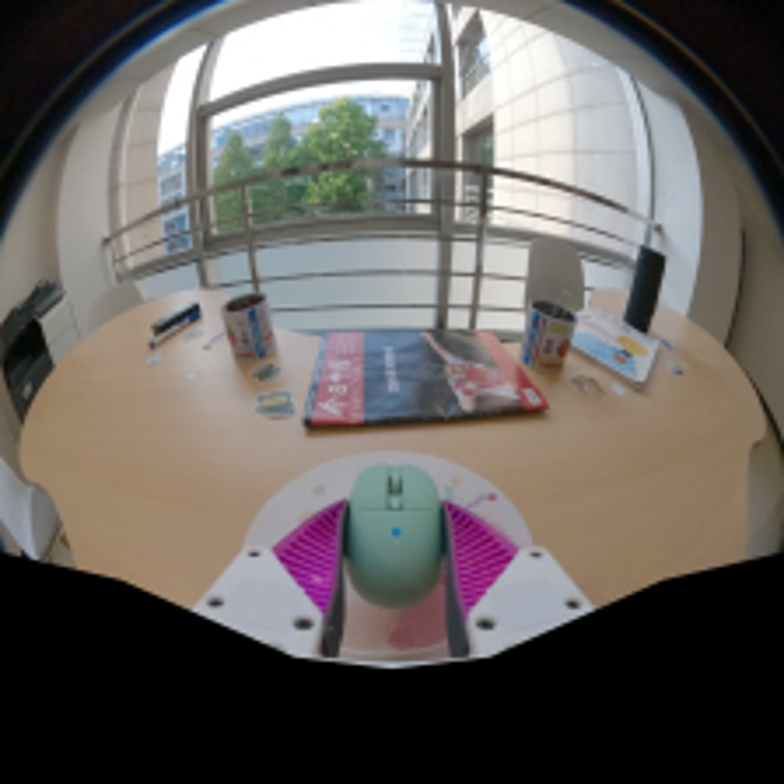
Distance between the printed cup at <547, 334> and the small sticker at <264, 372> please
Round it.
0.40 m.
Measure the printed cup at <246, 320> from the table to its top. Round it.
0.08 m.
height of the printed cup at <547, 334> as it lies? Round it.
0.08 m.
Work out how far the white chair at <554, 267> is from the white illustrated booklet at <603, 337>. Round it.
0.91 m.
